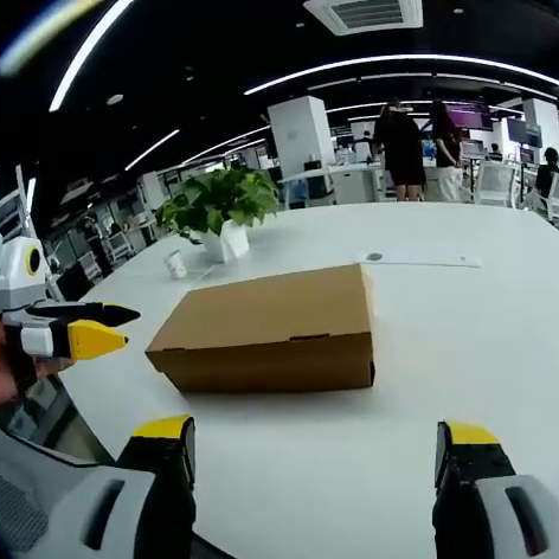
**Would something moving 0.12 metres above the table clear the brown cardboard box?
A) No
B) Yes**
B

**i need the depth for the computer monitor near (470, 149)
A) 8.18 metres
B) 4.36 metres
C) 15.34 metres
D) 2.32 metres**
D

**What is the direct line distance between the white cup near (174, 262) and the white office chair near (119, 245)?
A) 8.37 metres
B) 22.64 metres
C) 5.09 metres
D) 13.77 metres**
C

